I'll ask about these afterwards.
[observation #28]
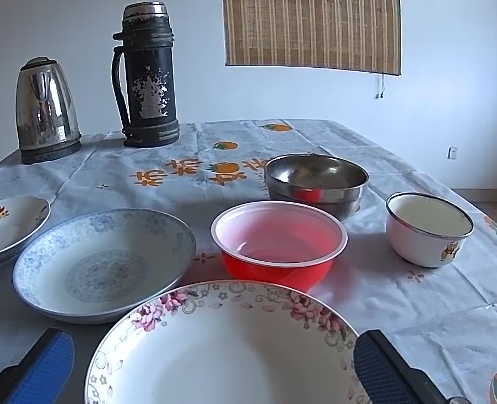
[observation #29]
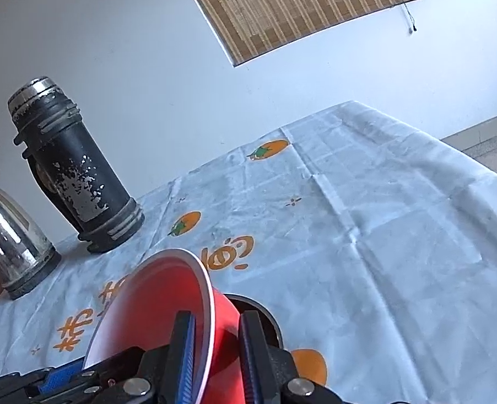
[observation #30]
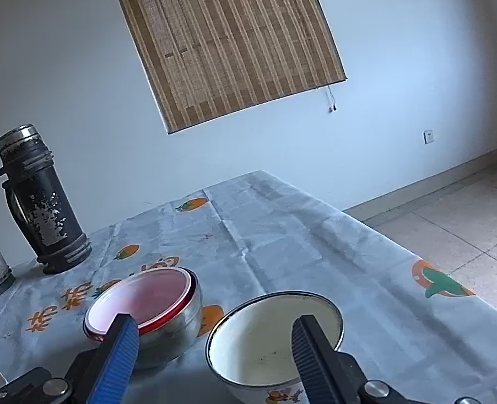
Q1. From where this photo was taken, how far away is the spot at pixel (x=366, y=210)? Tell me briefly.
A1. Somewhere near 90.3 in.

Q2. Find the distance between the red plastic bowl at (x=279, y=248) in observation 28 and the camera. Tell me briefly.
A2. It's roughly 13.5 in from the lens.

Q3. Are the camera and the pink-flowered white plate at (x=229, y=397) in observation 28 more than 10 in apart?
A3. No

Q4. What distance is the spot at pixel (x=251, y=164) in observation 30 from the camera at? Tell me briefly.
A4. About 81.2 in from the camera.

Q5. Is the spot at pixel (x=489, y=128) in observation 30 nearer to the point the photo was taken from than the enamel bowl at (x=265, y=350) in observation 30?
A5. No

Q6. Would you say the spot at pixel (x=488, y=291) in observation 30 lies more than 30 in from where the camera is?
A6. Yes

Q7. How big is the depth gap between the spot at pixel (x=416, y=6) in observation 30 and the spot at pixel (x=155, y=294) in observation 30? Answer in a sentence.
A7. The spot at pixel (x=416, y=6) in observation 30 is 66.3 in farther back.

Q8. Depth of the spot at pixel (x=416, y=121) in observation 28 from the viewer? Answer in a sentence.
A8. The camera is 87.5 in from the spot at pixel (x=416, y=121) in observation 28.

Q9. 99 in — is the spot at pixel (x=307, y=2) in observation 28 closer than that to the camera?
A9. Yes

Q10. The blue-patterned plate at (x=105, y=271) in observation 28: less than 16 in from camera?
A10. Yes

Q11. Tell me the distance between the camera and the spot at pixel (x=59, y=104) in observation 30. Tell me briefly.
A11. 67.7 in or so.

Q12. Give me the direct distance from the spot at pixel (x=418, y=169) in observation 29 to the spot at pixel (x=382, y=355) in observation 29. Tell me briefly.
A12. Close to 9.2 in.

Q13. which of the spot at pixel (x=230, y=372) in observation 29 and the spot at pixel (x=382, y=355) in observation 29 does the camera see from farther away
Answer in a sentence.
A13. The farther one is the spot at pixel (x=382, y=355) in observation 29.

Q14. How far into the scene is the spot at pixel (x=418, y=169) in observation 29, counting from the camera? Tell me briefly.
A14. Its depth is about 13.6 in.

